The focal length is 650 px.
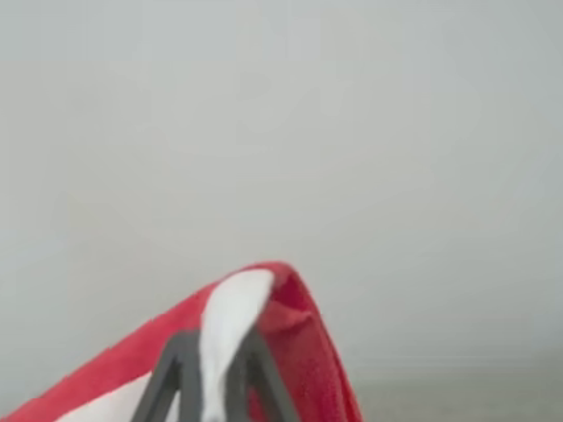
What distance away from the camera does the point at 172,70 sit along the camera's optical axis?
471 millimetres

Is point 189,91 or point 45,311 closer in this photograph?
point 189,91

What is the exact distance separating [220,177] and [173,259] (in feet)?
0.259

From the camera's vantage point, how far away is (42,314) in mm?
552

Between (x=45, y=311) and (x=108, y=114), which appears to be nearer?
(x=108, y=114)

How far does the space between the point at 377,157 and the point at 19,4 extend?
27.3 centimetres

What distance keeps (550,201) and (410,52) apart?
0.138 meters

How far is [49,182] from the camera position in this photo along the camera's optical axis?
51.2 cm

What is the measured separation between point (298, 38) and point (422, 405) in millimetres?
295

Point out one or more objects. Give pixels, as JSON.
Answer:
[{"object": "white band", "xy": [216, 334]}]

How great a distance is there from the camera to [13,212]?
52.5cm

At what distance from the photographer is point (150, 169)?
1.626 feet

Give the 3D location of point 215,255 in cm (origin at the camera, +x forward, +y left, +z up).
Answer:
(50.9, 5.2, -3.4)

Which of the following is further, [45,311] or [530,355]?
[45,311]

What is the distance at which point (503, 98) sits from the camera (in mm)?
444

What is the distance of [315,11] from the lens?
446 mm

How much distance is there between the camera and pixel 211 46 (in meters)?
0.463

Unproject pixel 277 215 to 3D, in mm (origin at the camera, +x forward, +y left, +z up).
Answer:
(491, 3, -4)
